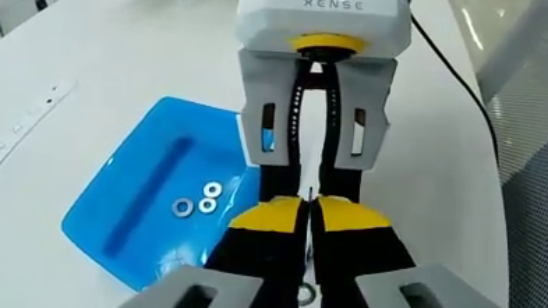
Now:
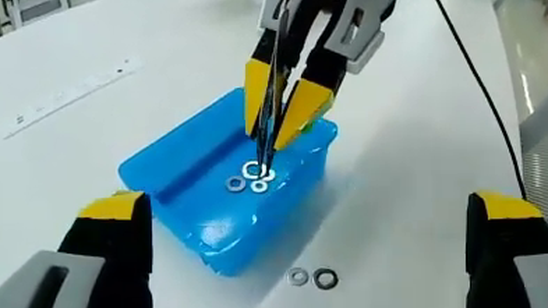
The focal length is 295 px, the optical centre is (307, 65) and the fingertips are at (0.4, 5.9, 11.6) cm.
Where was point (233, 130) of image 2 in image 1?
[169, 144]
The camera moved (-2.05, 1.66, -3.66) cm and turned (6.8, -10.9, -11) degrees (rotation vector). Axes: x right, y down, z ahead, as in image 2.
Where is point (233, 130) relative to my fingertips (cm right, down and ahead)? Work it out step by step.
Match in image 1: (169, 144)
Lens distortion: too large to triangulate
Depth ≈ 31.0 cm
Right of the camera ≈ -8.1 cm
Down from the camera ≈ 7.1 cm
From the fingertips = (right, down, depth) − fingertips = (-8.1, 7.1, 31.0) − (0.4, 5.9, 11.6) = (-8.5, 1.2, 19.4) cm
Between the fingers? no
